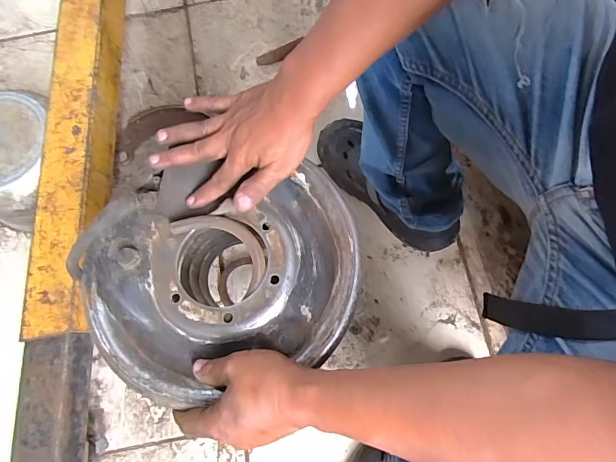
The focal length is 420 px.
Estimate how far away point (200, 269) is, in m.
0.389
